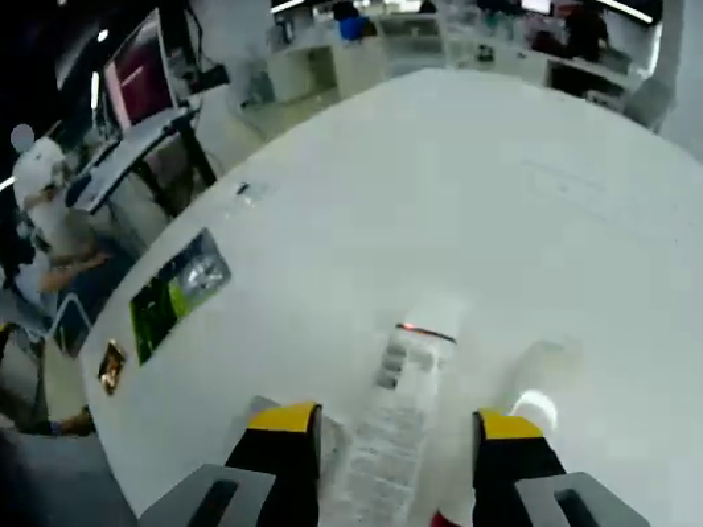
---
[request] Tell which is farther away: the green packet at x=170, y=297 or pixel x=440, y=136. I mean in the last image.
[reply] pixel x=440, y=136
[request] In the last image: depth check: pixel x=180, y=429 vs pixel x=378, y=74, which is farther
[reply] pixel x=378, y=74
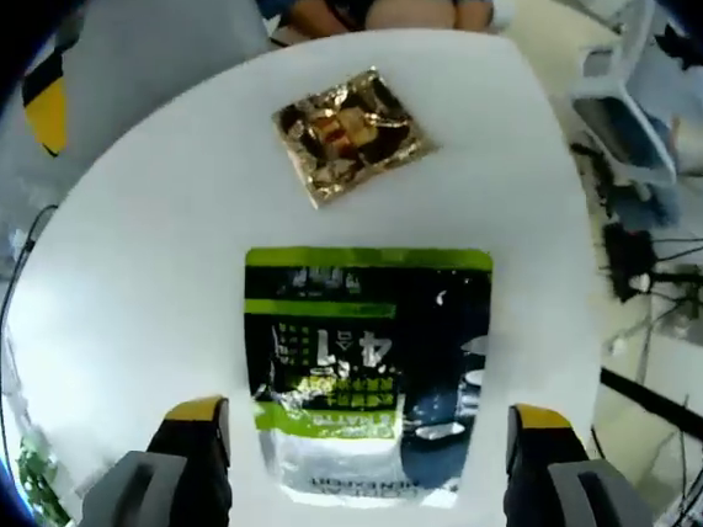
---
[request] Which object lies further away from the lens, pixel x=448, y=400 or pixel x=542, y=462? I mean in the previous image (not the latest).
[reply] pixel x=448, y=400
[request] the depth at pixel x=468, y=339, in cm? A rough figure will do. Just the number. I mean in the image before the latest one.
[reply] 18
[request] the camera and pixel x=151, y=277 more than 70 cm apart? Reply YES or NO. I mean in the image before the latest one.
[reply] NO
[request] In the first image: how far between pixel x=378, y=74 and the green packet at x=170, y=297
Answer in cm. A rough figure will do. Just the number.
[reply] 250
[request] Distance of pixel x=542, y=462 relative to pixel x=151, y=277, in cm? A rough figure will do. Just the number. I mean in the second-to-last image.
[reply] 42
